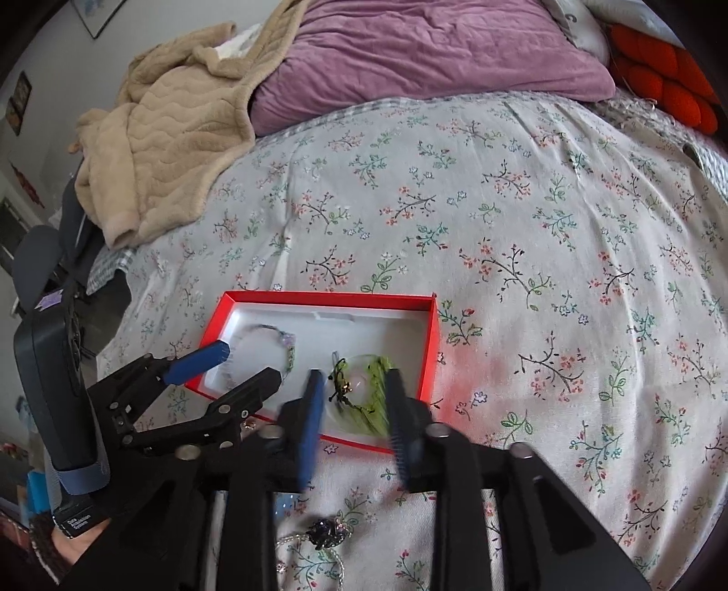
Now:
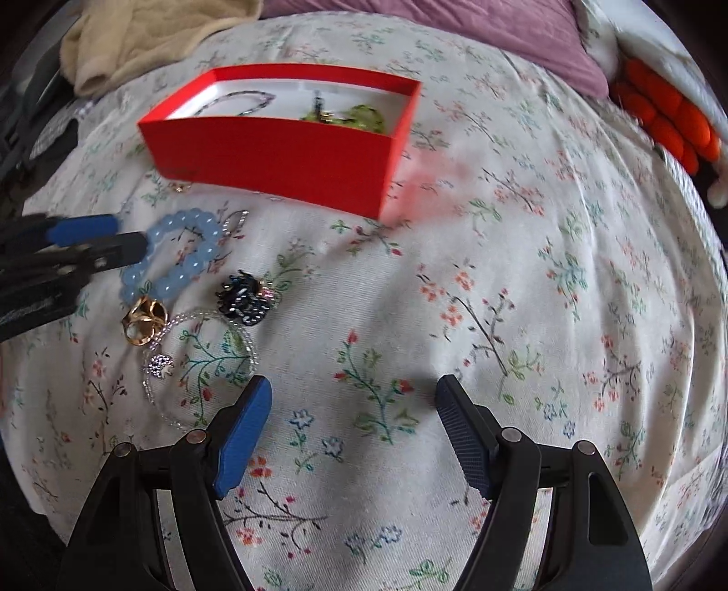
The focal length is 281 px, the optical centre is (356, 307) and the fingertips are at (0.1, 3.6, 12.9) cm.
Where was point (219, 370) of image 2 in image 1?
[319, 570]
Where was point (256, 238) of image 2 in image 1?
[325, 489]
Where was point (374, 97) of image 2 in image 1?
[392, 323]
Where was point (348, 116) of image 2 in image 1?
[366, 380]
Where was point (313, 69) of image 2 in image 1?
[323, 296]
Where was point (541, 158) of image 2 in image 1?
[584, 283]
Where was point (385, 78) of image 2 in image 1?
[397, 299]
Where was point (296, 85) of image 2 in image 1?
[312, 315]
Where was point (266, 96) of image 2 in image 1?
[287, 337]
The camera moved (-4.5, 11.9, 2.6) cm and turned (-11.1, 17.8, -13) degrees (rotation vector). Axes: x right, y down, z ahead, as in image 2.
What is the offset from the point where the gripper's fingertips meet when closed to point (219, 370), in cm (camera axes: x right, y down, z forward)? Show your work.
Match in image 1: (319, 570)
Lens distortion: too large to triangulate
Estimated depth: about 12.0 cm
Right of the camera: about -6.5 cm
Down from the camera: about 3.0 cm
Offset = (right, down, depth) - fingertips = (-6.5, 3.0, 12.0) - (0.1, 3.6, 12.9) = (-6.6, -0.6, -0.9) cm
Between the fingers? no
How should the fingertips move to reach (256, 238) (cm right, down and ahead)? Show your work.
Match in image 1: (325, 489)
Lens distortion: too large to triangulate
Estimated depth: about 14.5 cm
Right of the camera: about -5.5 cm
Down from the camera: about -3.8 cm
Offset = (right, down, depth) - fingertips = (-5.5, -3.8, 14.5) - (0.1, 3.6, 12.9) = (-5.6, -7.4, 1.6) cm
Between the fingers? no
